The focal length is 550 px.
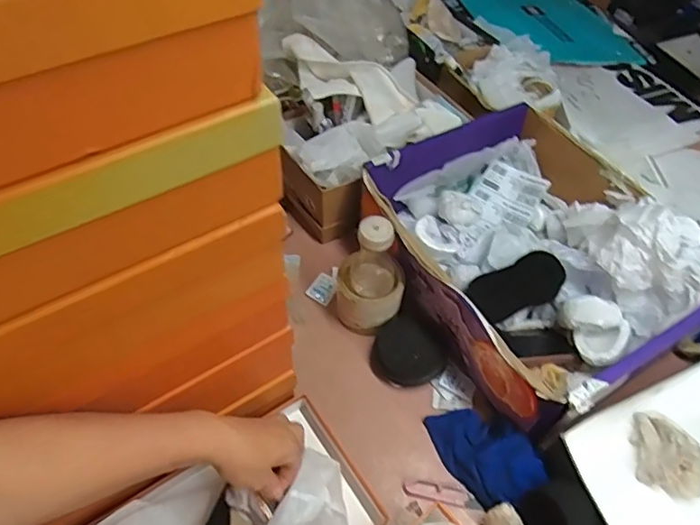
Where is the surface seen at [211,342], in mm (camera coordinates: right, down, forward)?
(-124, 72, 496)

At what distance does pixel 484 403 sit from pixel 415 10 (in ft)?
2.835

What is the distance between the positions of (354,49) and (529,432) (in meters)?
0.684

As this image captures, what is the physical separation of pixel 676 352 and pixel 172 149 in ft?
2.355

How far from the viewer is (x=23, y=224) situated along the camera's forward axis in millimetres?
300

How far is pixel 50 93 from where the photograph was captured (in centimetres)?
26.4

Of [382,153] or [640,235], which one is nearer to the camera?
[640,235]

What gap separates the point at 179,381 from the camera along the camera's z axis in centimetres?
50.8

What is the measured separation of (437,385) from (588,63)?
0.810 meters

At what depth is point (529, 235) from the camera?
78.2 cm

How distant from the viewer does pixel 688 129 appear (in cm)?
100.1

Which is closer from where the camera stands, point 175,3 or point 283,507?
point 175,3

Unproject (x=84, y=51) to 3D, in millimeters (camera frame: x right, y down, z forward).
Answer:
(-123, -98, 258)

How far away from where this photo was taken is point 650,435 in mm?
605

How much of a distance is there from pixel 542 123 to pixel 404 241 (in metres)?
0.345

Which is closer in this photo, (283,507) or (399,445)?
(283,507)

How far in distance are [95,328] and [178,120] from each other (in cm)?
16.2

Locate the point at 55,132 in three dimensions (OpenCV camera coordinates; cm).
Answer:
(-14.8, -6.6, 28.1)

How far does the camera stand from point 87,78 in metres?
0.270

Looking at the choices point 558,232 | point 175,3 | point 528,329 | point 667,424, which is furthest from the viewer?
point 558,232

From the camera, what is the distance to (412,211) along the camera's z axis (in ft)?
2.765

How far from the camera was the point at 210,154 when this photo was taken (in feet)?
1.119

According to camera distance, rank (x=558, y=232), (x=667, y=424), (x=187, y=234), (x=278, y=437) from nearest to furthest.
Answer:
(x=187, y=234) → (x=278, y=437) → (x=667, y=424) → (x=558, y=232)
